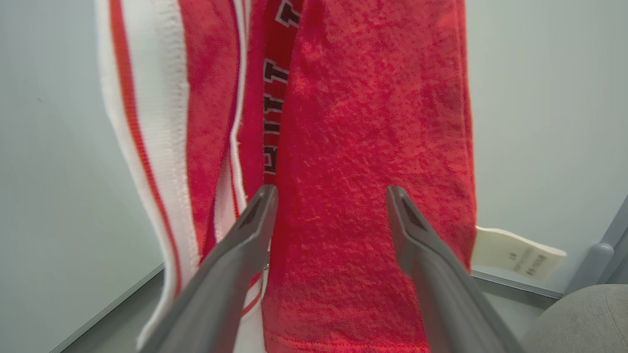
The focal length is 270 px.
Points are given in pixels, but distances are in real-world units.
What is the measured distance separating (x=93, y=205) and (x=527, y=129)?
833 mm

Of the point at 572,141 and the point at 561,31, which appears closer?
the point at 561,31

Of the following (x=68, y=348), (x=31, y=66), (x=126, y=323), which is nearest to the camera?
(x=31, y=66)

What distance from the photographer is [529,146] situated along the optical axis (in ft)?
1.647

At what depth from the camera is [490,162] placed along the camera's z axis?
54.3cm

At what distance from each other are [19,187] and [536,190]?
0.910 meters

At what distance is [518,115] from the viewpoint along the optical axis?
490mm

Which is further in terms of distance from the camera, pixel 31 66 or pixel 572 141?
pixel 572 141

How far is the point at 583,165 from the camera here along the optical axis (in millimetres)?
477

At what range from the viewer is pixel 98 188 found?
20.38 inches

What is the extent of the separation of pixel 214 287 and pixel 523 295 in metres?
0.849

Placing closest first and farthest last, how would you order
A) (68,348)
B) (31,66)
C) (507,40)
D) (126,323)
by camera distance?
(31,66) < (507,40) < (68,348) < (126,323)

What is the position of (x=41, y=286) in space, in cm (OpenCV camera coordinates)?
(-46.9, 18.9, 46.3)

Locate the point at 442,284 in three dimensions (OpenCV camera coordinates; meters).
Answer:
(0.032, 0.027, 0.068)

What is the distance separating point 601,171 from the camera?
470 mm

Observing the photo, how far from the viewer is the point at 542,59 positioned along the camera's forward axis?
1.445ft

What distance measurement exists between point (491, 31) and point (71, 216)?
2.662 feet

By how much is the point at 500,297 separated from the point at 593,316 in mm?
433

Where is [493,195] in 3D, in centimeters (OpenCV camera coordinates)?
(38.4, 4.1, 56.7)

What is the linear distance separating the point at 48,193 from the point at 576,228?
98.2 cm

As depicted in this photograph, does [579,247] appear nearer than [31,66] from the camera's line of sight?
No

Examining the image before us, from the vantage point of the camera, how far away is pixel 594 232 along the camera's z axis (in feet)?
1.684

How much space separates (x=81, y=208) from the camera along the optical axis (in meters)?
0.500
